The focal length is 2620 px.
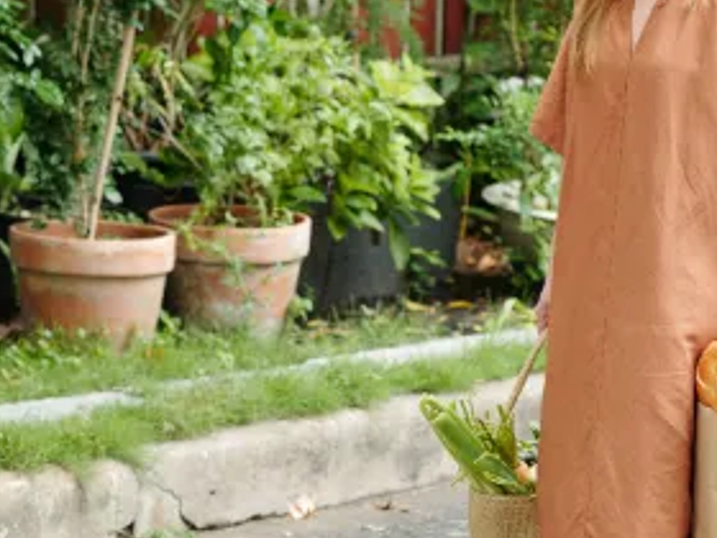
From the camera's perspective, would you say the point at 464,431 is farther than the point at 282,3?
No

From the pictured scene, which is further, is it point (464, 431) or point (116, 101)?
point (116, 101)

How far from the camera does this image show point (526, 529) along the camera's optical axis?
15.7ft

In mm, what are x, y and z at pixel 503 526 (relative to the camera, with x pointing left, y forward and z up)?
(-263, 4784, -468)

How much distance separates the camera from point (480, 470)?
483cm

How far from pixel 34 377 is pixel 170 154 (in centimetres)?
151

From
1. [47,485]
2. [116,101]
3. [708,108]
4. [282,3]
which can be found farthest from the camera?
[282,3]

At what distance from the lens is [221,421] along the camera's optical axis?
6.68 meters

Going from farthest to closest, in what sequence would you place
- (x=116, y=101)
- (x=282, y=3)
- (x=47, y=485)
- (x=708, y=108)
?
(x=282, y=3)
(x=116, y=101)
(x=47, y=485)
(x=708, y=108)

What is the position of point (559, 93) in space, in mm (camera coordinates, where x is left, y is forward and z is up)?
(-369, 4815, 322)

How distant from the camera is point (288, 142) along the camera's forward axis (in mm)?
8199

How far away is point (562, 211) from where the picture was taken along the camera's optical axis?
474 centimetres

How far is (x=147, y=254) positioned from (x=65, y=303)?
0.89 feet

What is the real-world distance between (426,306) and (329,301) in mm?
434

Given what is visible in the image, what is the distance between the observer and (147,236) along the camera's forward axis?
7759 millimetres

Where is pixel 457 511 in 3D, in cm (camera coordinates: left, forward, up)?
(-26, 684, -63)

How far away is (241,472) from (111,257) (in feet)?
3.28

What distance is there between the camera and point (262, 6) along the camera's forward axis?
26.1 feet

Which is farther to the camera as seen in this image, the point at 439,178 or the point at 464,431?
the point at 439,178

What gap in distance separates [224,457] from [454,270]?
2.83m

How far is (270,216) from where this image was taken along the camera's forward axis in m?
8.03

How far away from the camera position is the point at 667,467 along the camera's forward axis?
4.56m

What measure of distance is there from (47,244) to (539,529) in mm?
2936
